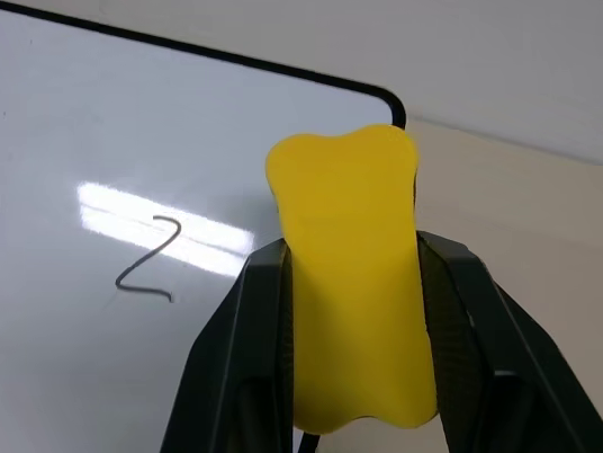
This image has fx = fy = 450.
Query: Roughly how far is point (423, 362) from the eraser located at (351, 281) in the actual scene (centimeters)?
Result: 2.1 cm
Query: What distance separates the eraser located at (351, 281) from the camera (centimeters)?
Result: 9.3 cm
Query: depth from camera for point (36, 35)
Measure in centimeters.
Result: 18.6 cm
Query: How far is point (423, 362) from me, looking through this camera (centimeters)?
Result: 8.8 cm
Query: Give me the range from the camera to point (24, 24). Measure in centimeters.
Result: 18.8 cm
Query: depth from camera for point (421, 287)
Measure in centimeters.
Result: 9.2 cm
Query: Depth check: which is nearer the camera, point (367, 207) or point (199, 353)?
Result: point (199, 353)
Query: What is the distance between the camera and point (537, 403) (centimeters)?
Result: 6.1 cm
